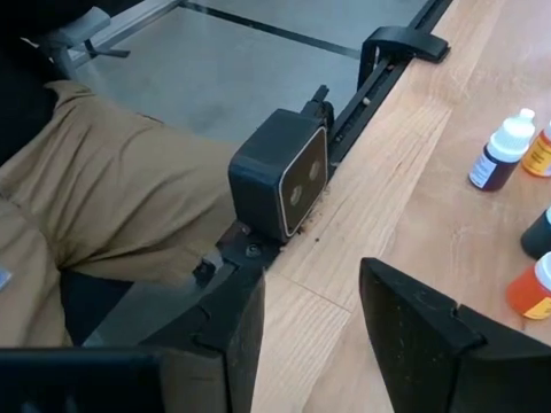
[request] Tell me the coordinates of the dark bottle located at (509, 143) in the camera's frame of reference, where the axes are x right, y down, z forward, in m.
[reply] [0.114, -0.032, 0.181]
